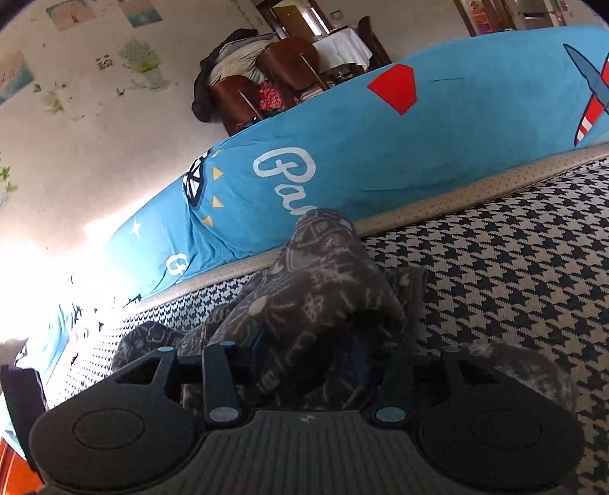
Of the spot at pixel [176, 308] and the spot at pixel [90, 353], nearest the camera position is the spot at pixel [176, 308].
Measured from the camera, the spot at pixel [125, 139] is 1.197 meters away.
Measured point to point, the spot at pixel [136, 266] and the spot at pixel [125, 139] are 1.105 meters apart.
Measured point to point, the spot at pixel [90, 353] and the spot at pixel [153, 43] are 1.918 meters apart.
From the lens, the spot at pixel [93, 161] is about 1.051 meters away.
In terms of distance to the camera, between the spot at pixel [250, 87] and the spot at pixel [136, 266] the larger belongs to the spot at pixel [250, 87].
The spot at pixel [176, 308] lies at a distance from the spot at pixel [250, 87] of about 1.501 meters.
